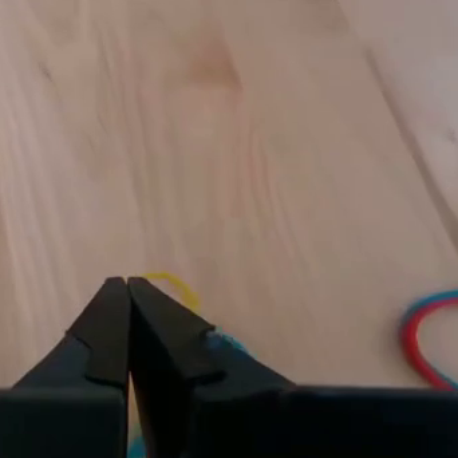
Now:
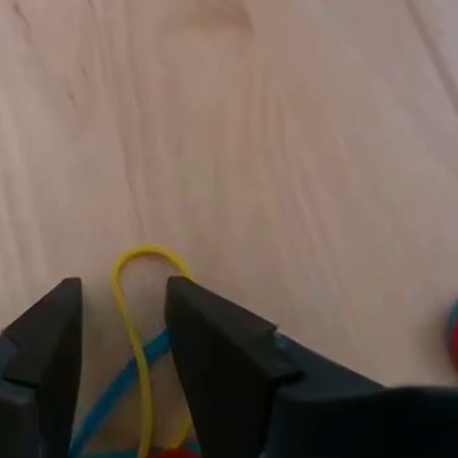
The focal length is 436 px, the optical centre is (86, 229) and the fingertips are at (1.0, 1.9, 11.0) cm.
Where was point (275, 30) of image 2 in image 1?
[259, 86]
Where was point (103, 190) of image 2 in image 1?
[119, 222]
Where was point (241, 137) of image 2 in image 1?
[231, 176]
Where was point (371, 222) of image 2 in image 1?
[338, 246]
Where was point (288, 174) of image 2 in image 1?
[270, 206]
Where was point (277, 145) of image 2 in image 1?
[261, 182]
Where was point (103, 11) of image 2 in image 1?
[117, 73]
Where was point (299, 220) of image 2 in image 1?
[279, 244]
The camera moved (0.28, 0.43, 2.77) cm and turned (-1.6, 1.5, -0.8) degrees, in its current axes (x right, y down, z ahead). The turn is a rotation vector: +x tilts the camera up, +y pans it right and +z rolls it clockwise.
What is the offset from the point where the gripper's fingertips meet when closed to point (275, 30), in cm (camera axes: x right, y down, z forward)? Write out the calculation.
In image 1: (259, 86)
Lens distortion: small
With the camera's turn undone = (259, 86) rotated by (1.6, -1.5, 0.8) degrees = (250, 76)
Parallax in y = 76 - 30 = 46 px
Pixels from centre = 76 - 229 = -153 px
Depth = (focal length * move down - pixels from centre * move ahead) / parallax = (436 * 0.43 - (-153) * 2.77) / 46 = (187.48 - (-423.81)) / 46 = 611.29 / 46 = 13.3 cm
Right of the camera = (x - centre x) * depth / focal length = (275 - 86) * 13.3 / 436 = 5.8 cm
Down from the camera = (y - centre y) * depth / focal length = (30 - 229) * 13.3 / 436 = -6.1 cm
Offset = (right, down, depth) - fingertips = (5.8, -6.1, 13.3) - (1.0, 1.9, 11.0) = (4.8, -8.0, 2.3) cm
Would the fingertips close on that exact spot? no
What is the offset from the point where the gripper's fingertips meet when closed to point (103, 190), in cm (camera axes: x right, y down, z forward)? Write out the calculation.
In image 1: (119, 222)
Lens distortion: small
With the camera's turn undone = (119, 222) rotated by (1.6, -1.5, 0.8) degrees = (108, 210)
Parallax in y = 210 - 190 = 20 px
Pixels from centre = 210 - 229 = -19 px
Depth = (focal length * move down - pixels from centre * move ahead) / parallax = (436 * 0.43 - (-19) * 2.77) / 20 = (187.48 - (-52.63)) / 20 = 240.11 / 20 = 12.0 cm
Right of the camera = (x - centre x) * depth / focal length = (103 - 86) * 12.0 / 436 = 0.5 cm
Down from the camera = (y - centre y) * depth / focal length = (190 - 229) * 12.0 / 436 = -1.1 cm
Offset = (right, down, depth) - fingertips = (0.5, -1.1, 12.0) - (1.0, 1.9, 11.0) = (-0.5, -3.0, 1.0) cm
Would the fingertips close on that exact spot? no
